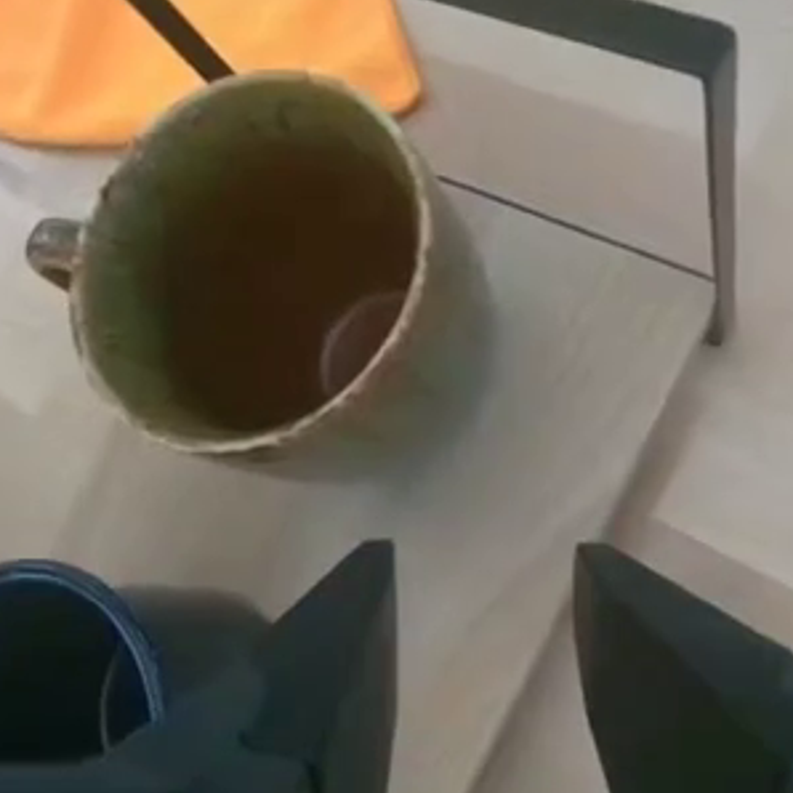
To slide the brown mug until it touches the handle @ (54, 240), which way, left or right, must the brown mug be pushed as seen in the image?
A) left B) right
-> A
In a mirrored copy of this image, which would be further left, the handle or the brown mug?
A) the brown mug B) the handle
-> A
